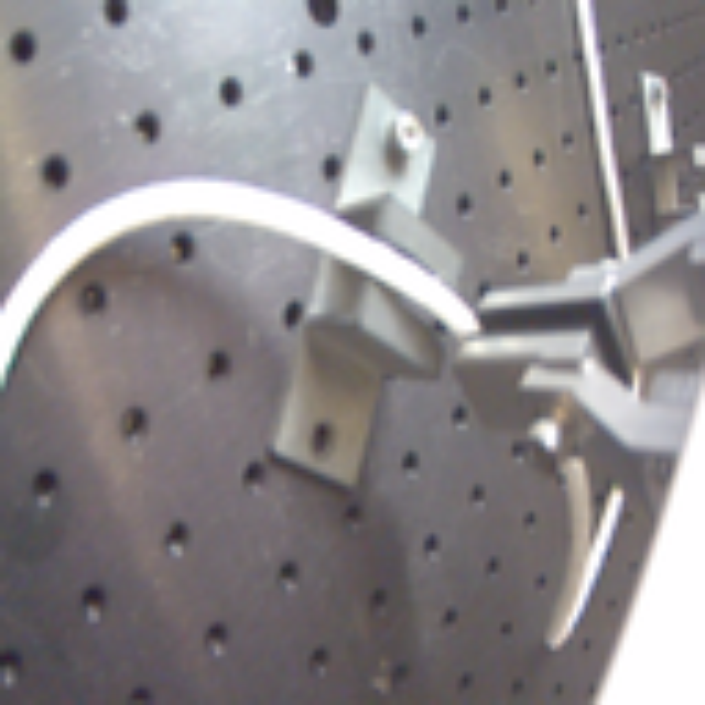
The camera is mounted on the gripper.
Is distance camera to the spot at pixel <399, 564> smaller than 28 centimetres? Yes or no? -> Yes
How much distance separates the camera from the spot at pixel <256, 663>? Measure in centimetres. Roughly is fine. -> 15
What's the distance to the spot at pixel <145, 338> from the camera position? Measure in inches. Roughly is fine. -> 5
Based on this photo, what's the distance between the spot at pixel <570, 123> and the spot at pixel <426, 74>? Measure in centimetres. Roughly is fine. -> 9
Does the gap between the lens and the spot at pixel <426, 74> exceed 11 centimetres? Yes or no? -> Yes
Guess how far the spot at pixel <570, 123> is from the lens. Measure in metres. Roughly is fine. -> 0.24
